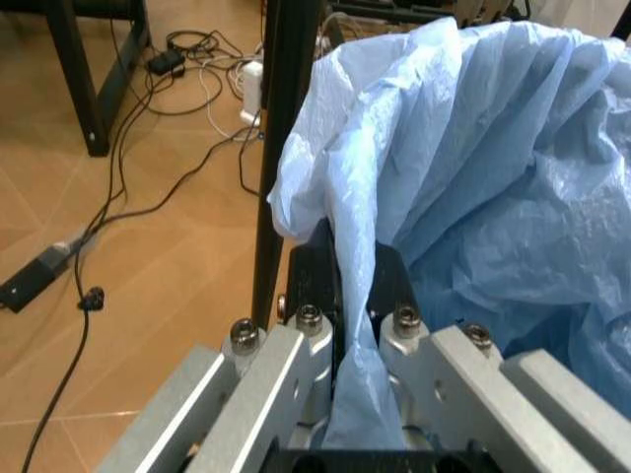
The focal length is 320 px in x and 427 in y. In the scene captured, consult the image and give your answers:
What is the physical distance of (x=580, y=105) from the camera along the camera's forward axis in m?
0.14

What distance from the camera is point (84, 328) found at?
0.70m

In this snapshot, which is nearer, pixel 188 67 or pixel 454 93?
pixel 454 93

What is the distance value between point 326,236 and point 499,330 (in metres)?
0.12

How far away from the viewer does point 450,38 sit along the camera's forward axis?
126mm

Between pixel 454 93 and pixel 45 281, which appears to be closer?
pixel 454 93

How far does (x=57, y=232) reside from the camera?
2.771 ft

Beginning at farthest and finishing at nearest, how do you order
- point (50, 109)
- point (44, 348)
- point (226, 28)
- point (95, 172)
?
1. point (226, 28)
2. point (50, 109)
3. point (95, 172)
4. point (44, 348)

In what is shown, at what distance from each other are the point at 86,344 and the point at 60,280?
17.2 centimetres

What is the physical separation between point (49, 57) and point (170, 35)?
0.51m

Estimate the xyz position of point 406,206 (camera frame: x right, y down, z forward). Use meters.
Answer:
(0.041, -0.010, 0.139)

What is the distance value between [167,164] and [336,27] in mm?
942

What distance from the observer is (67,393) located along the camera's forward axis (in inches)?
24.70

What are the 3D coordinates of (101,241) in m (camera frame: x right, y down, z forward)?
(-0.565, 0.009, 0.841)

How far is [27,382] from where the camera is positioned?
0.63m

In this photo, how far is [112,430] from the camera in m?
0.60

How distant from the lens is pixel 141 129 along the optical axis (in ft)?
3.76

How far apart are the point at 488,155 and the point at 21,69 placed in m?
1.75

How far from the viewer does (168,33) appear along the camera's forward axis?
65.13 inches

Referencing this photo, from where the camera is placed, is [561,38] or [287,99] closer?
[561,38]

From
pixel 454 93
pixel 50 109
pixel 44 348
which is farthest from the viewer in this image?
pixel 50 109

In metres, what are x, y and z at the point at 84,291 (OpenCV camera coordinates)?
(-0.549, 0.097, 0.756)

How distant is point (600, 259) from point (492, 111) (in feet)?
0.22
